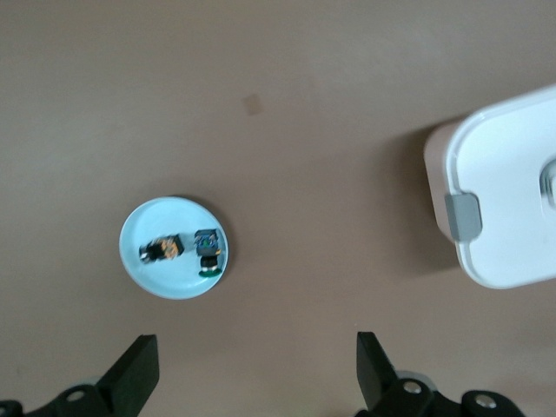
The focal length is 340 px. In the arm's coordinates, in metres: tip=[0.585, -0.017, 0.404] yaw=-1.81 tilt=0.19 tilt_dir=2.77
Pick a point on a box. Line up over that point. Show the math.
Box: pixel (512, 200)
Where the gripper would land: (280, 181)
Gap right in the image ≈ 0.288 m
Gap up in the image ≈ -0.001 m
Image right, in the arm's axes = (cos(yaw), sin(yaw)) = (cos(-1.81), sin(-1.81)) = (-0.237, -0.972)
Image up, in the arm's axes = (-sin(yaw), cos(yaw)) = (0.972, -0.237)
Move = gap right × image right + gap up × image up = 0.288 × (-0.237, -0.972) + (-0.001) × (0.972, -0.237) = (-0.069, -0.280) m
Target = tip + move = (0.585, -0.017) + (-0.069, -0.280) = (0.516, -0.297) m
Distance to move = √((-0.069)² + (-0.280)²) = 0.288 m
Lined up before the move (within 0.02 m)? 0.288 ≥ 0.02, so no
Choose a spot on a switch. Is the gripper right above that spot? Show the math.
Switch: pixel (165, 249)
Where the gripper would land: (280, 181)
Gap right in the image ≈ -0.193 m
Gap up in the image ≈ -0.106 m
Image right, in the arm's axes = (cos(yaw), sin(yaw)) = (cos(-1.81), sin(-1.81)) = (-0.237, -0.972)
Image up, in the arm's axes = (-sin(yaw), cos(yaw)) = (0.972, -0.237)
Move = gap right × image right + gap up × image up = -0.193 × (-0.237, -0.972) + (-0.106) × (0.972, -0.237) = (-0.057, 0.213) m
Target = tip + move = (0.585, -0.017) + (-0.057, 0.213) = (0.528, 0.196) m
Distance to move = √((-0.057)² + 0.213²) = 0.220 m
Lined up (within 0.02 m)? 0.220 ≥ 0.02, so no
